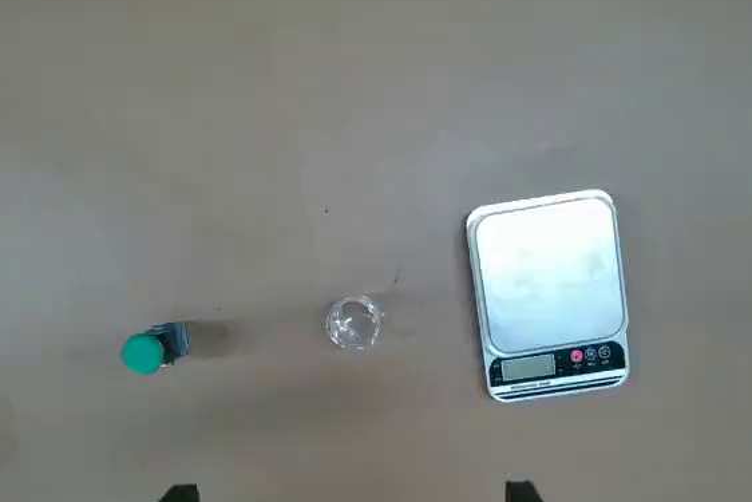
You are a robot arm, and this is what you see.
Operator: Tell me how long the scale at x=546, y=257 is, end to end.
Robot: Maybe 20 centimetres.
